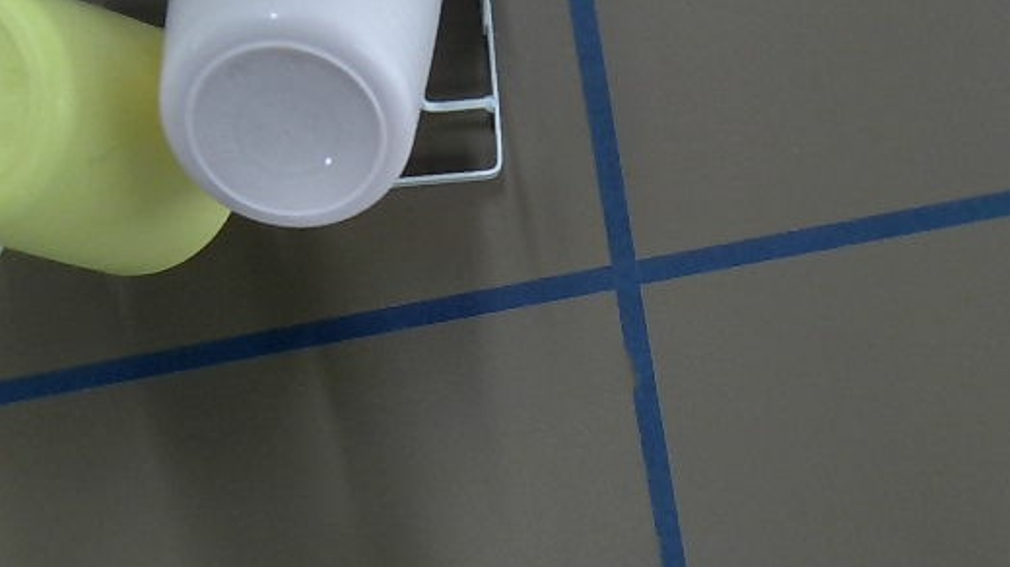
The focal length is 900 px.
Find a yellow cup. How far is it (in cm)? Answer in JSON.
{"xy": [0, 98], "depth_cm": 19.3}
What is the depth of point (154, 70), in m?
0.222
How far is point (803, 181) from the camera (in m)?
0.352
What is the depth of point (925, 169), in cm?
35.0
